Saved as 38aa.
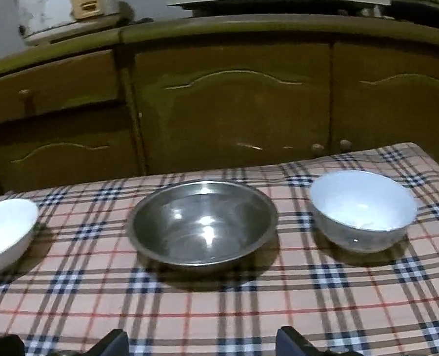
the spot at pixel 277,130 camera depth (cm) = 70.8
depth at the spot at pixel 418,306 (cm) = 32.1
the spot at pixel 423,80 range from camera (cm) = 63.5
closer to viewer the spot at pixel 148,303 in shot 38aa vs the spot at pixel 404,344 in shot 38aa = spot at pixel 404,344 in shot 38aa
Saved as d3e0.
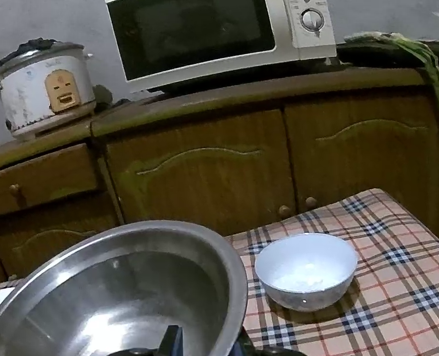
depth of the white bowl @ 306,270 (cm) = 47.5
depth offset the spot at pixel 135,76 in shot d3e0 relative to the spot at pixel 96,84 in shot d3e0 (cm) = -41.2
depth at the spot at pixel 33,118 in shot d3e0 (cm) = 86.3
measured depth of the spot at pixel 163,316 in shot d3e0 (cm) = 18.7
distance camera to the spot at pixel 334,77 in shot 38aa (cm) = 65.3
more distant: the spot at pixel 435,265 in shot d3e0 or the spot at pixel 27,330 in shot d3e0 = spot at pixel 435,265 in shot d3e0
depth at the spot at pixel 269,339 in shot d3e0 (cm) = 39.9
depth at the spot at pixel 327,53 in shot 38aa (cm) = 63.5
